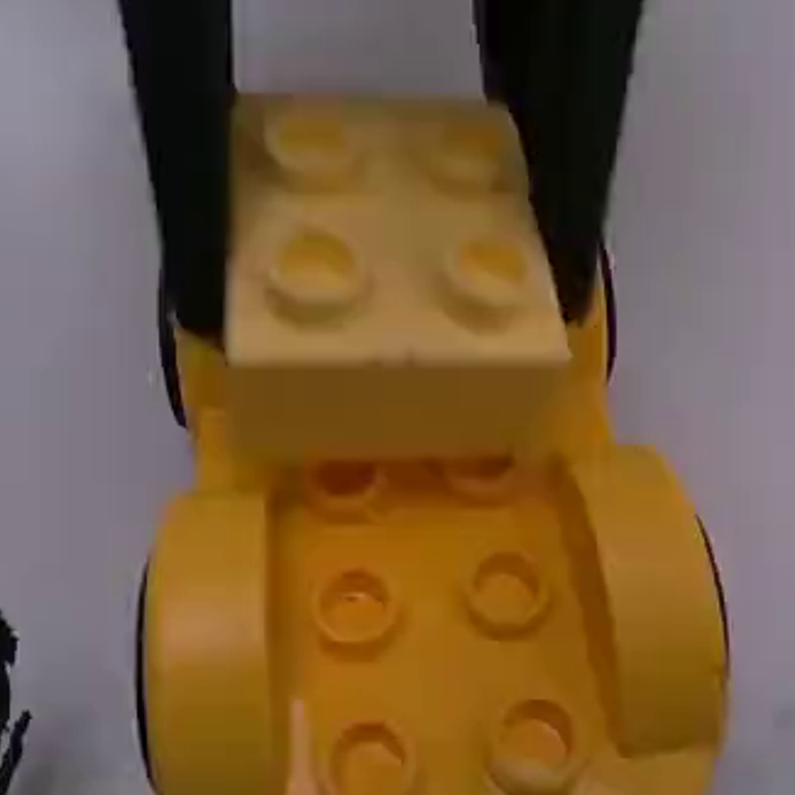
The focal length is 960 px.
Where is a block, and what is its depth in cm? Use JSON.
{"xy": [390, 292], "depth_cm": 9.3}
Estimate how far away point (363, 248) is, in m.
0.09
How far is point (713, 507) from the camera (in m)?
0.14
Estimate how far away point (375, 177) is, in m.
0.10
